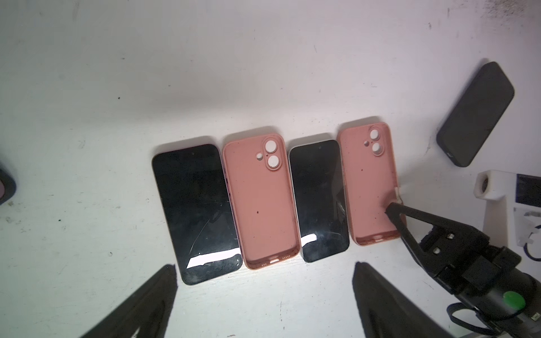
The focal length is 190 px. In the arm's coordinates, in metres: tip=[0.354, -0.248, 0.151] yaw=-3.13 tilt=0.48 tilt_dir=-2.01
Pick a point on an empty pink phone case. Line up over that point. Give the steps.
Empty pink phone case: at (259, 205)
Going straight down, the gripper lands at: (242, 205)
Gap right in the picture ≈ 0.021 m
Gap up in the picture ≈ 0.000 m
Picture right, in the arm's axes = (cos(yaw), sin(yaw)) = (cos(-3.13), sin(-3.13)) = (-1.000, -0.012)
Picture up, in the arm's axes = (-sin(yaw), cos(yaw)) = (0.012, -1.000)
Move = gap right * picture right + gap up * picture up = 0.021 * (-1.000, -0.012) + 0.000 * (0.012, -1.000) = (-0.021, 0.000) m
Goal = tip + move = (0.354, -0.248) + (-0.021, 0.000) = (0.333, -0.248) m
Length of the move = sqrt((-0.021)^2 + 0.000^2) = 0.021 m
Lined up already (within 0.02 m)? 0.021 >= 0.02, so no
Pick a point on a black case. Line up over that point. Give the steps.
Black case: at (474, 114)
Going straight down, the gripper lands at: (242, 205)
Gap right in the picture ≈ 0.363 m
Gap up in the picture ≈ 0.119 m
Picture right, in the arm's axes = (cos(yaw), sin(yaw)) = (cos(-3.13), sin(-3.13)) = (-1.000, -0.012)
Picture up, in the arm's axes = (-sin(yaw), cos(yaw)) = (0.012, -1.000)
Move = gap right * picture right + gap up * picture up = 0.363 * (-1.000, -0.012) + 0.119 * (0.012, -1.000) = (-0.362, -0.123) m
Goal = tip + move = (0.354, -0.248) + (-0.362, -0.123) = (-0.008, -0.371) m
Length of the move = sqrt((-0.362)^2 + (-0.123)^2) = 0.382 m
Lined up already (within 0.02 m)? 0.382 >= 0.02, so no
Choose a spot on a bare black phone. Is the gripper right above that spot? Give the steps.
Bare black phone: at (196, 211)
Going straight down, the gripper lands at: (242, 205)
Gap right in the picture ≈ -0.052 m
Gap up in the picture ≈ -0.001 m
Picture right, in the arm's axes = (cos(yaw), sin(yaw)) = (cos(-3.13), sin(-3.13)) = (-1.000, -0.012)
Picture up, in the arm's axes = (-sin(yaw), cos(yaw)) = (0.012, -1.000)
Move = gap right * picture right + gap up * picture up = -0.052 * (-1.000, -0.012) + (-0.001) * (0.012, -1.000) = (0.052, 0.002) m
Goal = tip + move = (0.354, -0.248) + (0.052, 0.002) = (0.406, -0.246) m
Length of the move = sqrt(0.052^2 + 0.002^2) = 0.052 m
Lined up (within 0.02 m)? 0.052 >= 0.02, so no
